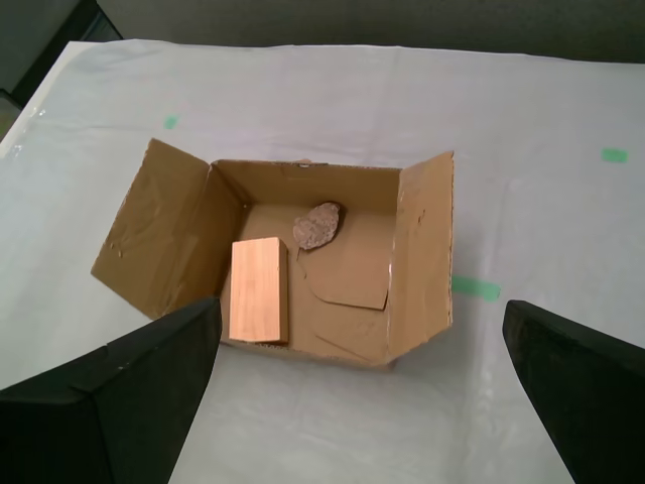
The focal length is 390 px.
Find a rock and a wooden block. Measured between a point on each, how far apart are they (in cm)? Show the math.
Rock: pixel (314, 229), depth ≈ 47.9 cm
Wooden block: pixel (258, 264), depth ≈ 45.3 cm
Difference in the image plane ≈ 7.6 cm
Depth difference = 47.9 − 45.3 = 2.6 cm
Total distance = √(difference in the image plane² + depth difference²) = √(7.6² + 2.6²) = 8.0 cm
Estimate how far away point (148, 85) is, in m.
0.69
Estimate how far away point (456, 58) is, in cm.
56.8
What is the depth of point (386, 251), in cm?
46.9
